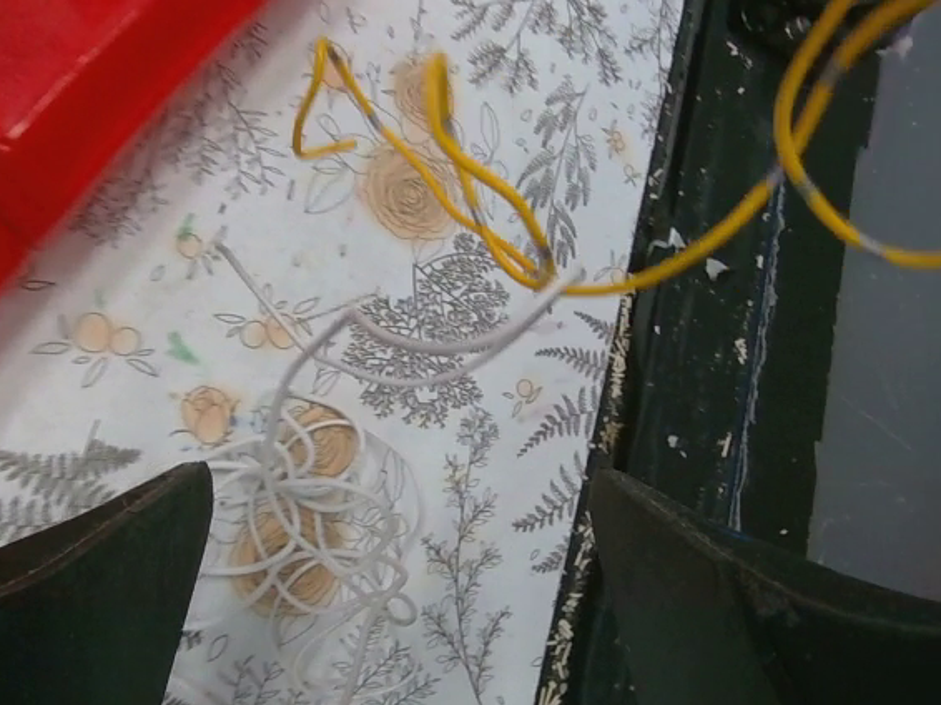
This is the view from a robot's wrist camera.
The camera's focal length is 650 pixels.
Which side edge of the image, right or left, would the white coil seen at (313, 532) reach if pushed sideways along the longest route out?
Right
Does the white coil seen at (313, 532) appear somewhere other than right of the photo's centre?
Yes
